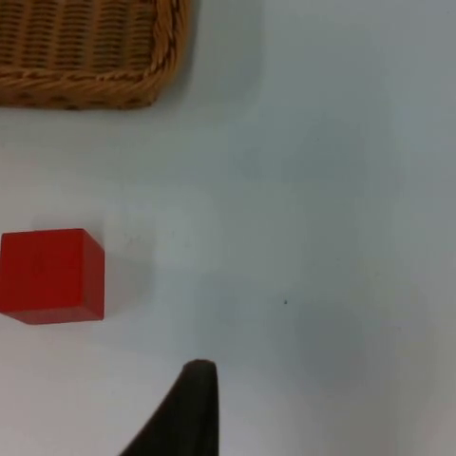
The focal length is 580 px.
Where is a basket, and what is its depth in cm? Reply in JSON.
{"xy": [64, 52], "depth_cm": 43.9}
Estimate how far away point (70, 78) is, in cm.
36.8
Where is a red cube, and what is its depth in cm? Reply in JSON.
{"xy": [49, 275], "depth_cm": 34.0}
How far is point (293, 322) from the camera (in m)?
0.378
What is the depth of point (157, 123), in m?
0.428
